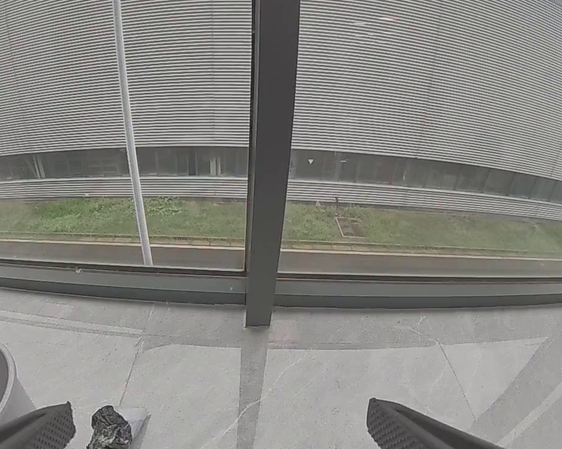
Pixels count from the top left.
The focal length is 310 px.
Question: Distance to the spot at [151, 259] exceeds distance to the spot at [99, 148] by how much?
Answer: 17.1 cm

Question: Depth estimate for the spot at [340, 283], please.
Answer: 89.5 cm

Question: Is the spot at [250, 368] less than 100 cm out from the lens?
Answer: yep

